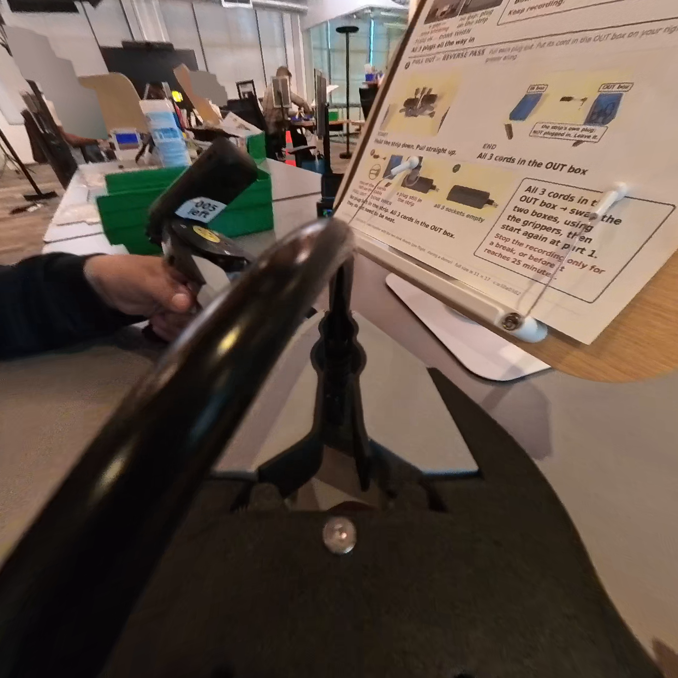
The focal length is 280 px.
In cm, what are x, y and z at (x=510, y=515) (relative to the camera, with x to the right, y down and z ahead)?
(3.4, 3.5, 5.6)

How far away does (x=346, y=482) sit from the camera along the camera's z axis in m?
0.20

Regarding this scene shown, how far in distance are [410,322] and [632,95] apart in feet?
0.74

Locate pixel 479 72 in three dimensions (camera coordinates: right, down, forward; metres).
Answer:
(0.113, -0.215, 0.230)

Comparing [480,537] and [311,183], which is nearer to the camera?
[480,537]

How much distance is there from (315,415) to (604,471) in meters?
0.24

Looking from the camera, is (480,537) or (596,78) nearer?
(480,537)

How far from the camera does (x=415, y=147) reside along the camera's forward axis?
27.1 cm

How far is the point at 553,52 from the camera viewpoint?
0.631 ft

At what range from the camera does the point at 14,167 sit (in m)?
4.78

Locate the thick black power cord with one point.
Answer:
(235, 352)

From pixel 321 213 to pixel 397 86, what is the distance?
29.4 centimetres

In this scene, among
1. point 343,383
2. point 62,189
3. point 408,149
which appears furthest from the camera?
point 62,189

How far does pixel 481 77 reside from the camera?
228 millimetres

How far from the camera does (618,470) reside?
0.20m

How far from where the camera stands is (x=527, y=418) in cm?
23.2

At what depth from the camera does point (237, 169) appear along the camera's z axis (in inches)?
9.70

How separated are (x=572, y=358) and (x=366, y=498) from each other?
0.516 feet
